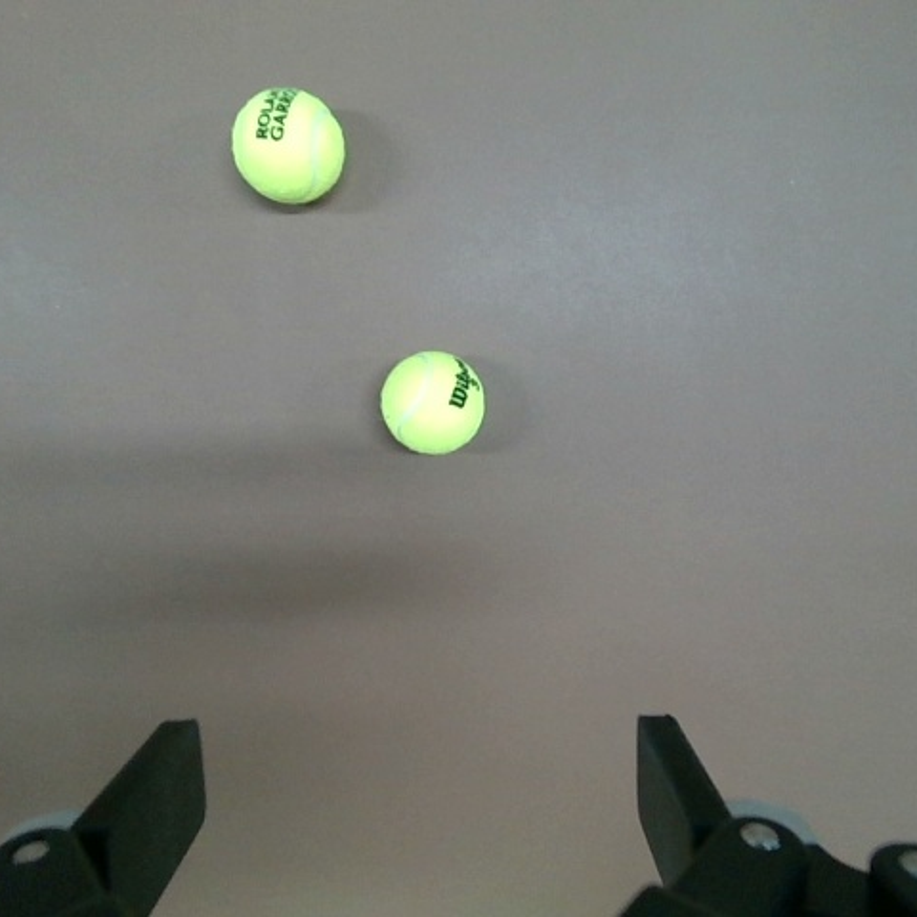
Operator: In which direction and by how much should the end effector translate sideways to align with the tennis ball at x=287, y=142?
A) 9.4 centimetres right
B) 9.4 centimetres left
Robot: B)
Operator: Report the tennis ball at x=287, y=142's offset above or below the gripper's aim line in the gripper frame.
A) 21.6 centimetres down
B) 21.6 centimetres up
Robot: B)
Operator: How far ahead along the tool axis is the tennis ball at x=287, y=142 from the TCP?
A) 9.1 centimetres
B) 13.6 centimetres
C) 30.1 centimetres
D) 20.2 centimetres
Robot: C)
